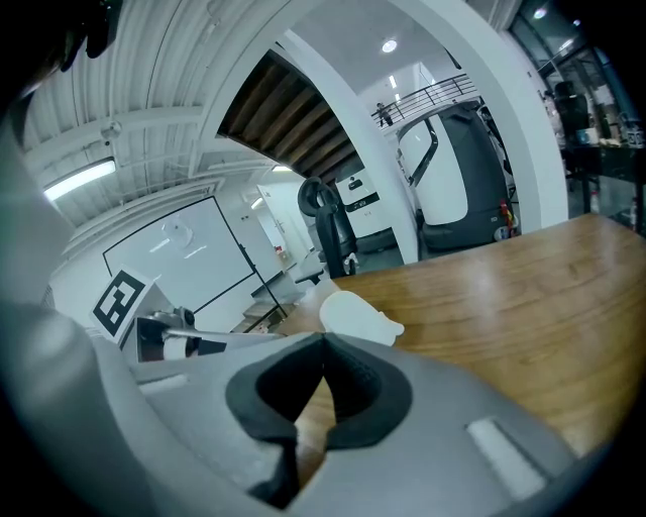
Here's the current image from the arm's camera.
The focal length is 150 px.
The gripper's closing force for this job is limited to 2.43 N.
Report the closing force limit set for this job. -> The closing force is limited to 2.43 N.
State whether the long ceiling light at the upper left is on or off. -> The ceiling light is on.
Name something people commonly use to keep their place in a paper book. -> A bookmark
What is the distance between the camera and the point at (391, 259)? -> Around 1487mm.
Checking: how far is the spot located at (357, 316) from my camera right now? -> Maybe 253mm.
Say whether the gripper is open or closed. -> Partly open
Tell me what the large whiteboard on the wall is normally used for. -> It is used for writing and drawing with erasable markers.
